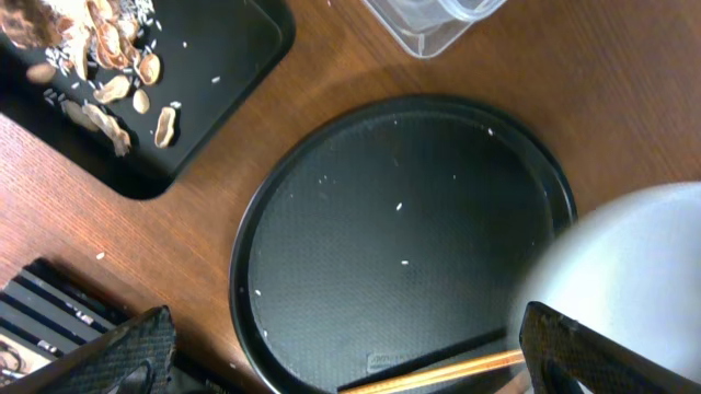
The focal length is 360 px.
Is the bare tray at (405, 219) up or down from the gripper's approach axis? down
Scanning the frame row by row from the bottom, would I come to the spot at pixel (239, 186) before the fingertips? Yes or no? no
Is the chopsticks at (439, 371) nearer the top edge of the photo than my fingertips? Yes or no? no
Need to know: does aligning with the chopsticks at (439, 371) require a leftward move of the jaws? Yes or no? no
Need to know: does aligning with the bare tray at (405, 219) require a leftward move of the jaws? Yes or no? no
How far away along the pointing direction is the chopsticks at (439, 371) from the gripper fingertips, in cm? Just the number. 20.7
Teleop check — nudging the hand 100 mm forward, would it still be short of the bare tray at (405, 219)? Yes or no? yes
